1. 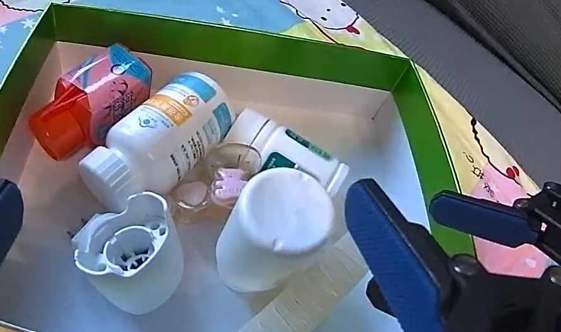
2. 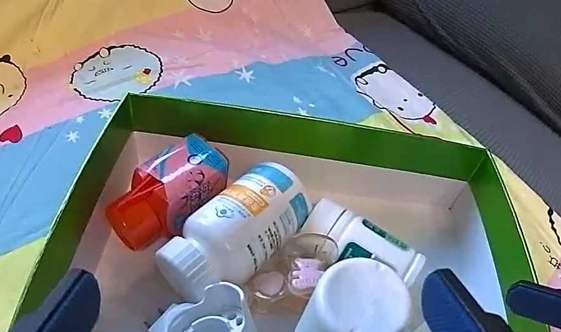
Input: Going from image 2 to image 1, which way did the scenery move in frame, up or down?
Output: up
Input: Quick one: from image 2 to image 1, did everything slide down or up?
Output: up
